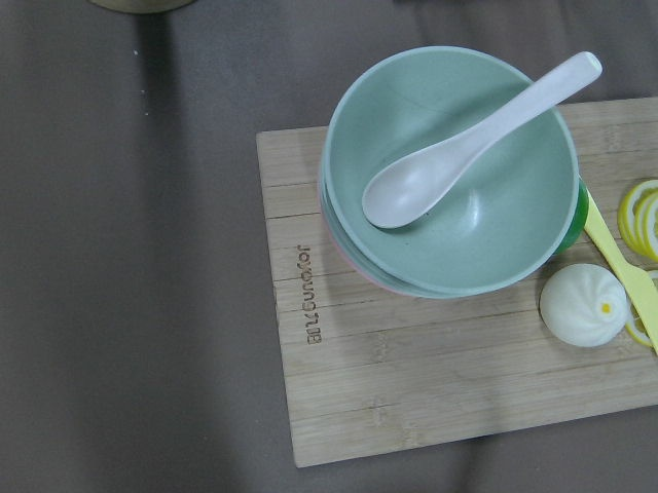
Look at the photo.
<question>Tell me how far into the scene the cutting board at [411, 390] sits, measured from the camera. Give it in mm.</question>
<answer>343 mm.</answer>
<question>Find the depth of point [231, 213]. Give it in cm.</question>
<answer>34.7 cm.</answer>
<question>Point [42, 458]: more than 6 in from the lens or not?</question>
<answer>Yes.</answer>
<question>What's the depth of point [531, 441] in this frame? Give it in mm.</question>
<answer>356 mm.</answer>
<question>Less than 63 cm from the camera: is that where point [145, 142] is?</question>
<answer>Yes.</answer>
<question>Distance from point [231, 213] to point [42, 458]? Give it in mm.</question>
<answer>210 mm.</answer>
